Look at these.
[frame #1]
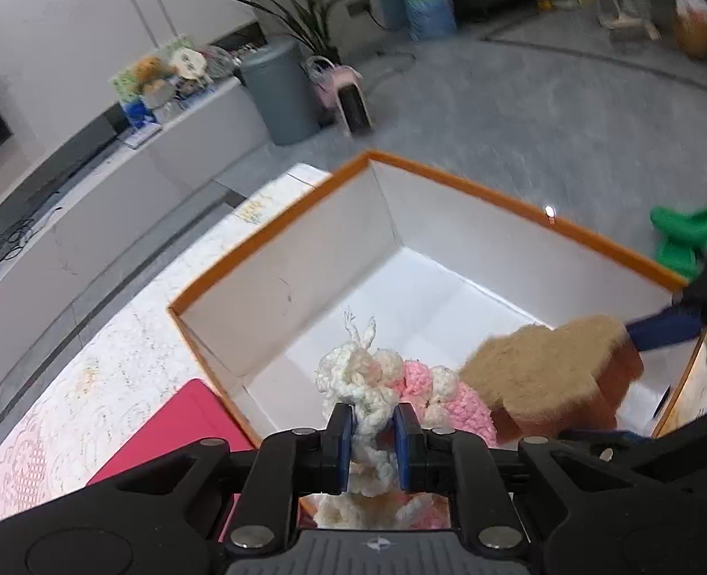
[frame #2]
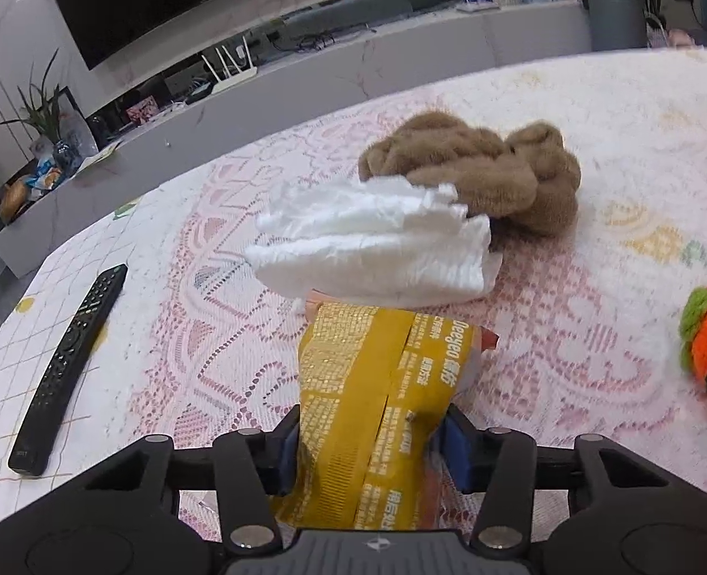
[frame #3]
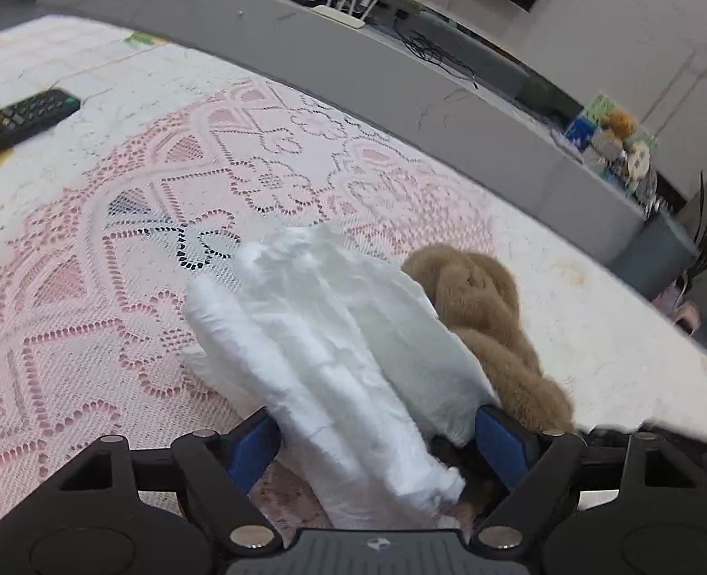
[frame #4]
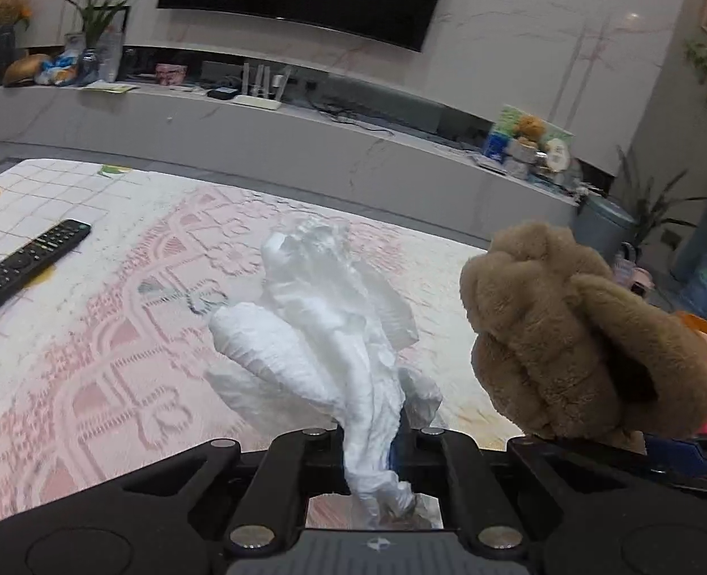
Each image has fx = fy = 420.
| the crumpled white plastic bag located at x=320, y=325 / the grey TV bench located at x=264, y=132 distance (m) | 1.62 |
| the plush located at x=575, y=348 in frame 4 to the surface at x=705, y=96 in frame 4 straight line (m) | 2.48 |
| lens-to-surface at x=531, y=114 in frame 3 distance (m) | 1.51 |
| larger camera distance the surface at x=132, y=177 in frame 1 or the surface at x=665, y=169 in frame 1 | surface at x=132, y=177 in frame 1 |
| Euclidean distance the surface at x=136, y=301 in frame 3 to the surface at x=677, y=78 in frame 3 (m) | 1.97 |
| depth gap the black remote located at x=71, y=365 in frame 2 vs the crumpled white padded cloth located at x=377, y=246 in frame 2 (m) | 0.10 |
